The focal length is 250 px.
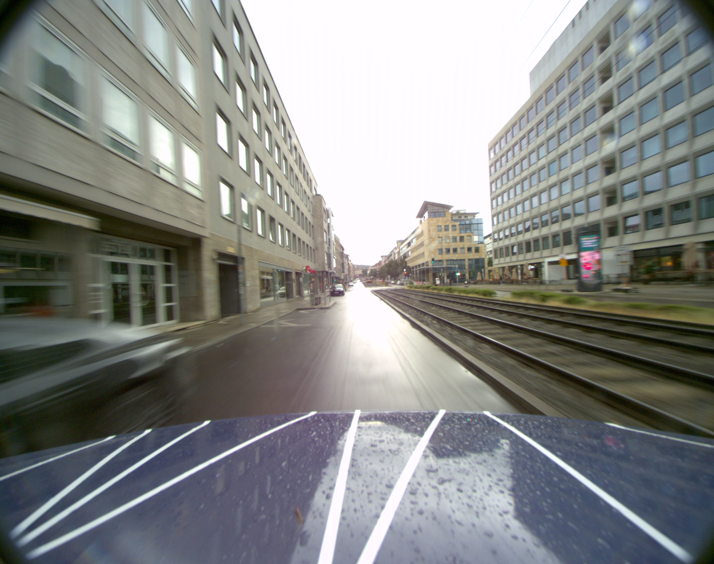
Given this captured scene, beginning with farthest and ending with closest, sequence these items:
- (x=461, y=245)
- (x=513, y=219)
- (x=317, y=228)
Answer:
(x=461, y=245) > (x=513, y=219) > (x=317, y=228)

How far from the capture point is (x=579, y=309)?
31.8 ft

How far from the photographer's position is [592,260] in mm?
18047

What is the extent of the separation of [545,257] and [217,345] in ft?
142

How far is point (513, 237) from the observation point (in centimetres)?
4399

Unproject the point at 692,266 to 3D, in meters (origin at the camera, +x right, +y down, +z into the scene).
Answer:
(23.11, -1.29, 17.33)

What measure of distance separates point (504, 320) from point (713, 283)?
75.4ft

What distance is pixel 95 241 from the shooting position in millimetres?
6796

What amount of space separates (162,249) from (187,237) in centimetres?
103

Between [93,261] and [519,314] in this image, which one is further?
[519,314]

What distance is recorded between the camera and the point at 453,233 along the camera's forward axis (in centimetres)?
7187

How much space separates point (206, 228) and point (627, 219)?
37.3 m

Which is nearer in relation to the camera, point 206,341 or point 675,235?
point 206,341

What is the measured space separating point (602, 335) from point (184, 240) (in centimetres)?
1387

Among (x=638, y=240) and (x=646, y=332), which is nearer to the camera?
(x=646, y=332)

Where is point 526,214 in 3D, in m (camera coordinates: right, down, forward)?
(26.98, -11.22, 40.17)

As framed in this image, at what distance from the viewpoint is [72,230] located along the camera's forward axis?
542 cm

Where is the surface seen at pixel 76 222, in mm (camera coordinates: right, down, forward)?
(-6175, -1371, 5495)

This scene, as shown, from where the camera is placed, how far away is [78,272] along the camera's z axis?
5834 millimetres

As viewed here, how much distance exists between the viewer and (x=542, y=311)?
10.9m

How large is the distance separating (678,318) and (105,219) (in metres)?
15.6

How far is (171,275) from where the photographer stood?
374 inches

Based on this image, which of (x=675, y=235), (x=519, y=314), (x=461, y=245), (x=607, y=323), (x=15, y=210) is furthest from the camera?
(x=461, y=245)
